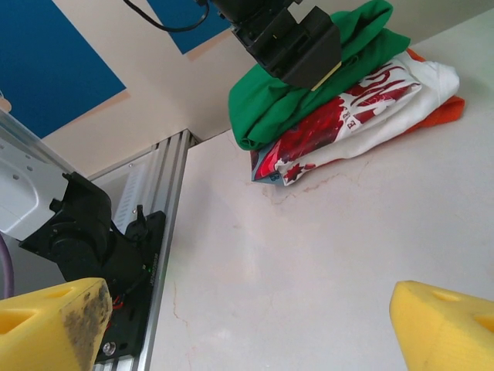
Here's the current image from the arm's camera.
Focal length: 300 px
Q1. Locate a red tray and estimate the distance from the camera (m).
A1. This image doesn't seem to have a red tray in it.

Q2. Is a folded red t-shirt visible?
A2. yes

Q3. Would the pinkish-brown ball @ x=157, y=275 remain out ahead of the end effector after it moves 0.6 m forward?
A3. I'd need a view that shows the pinkish-brown ball, and this one doesn't.

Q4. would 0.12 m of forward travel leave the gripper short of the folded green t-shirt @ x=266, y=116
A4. yes

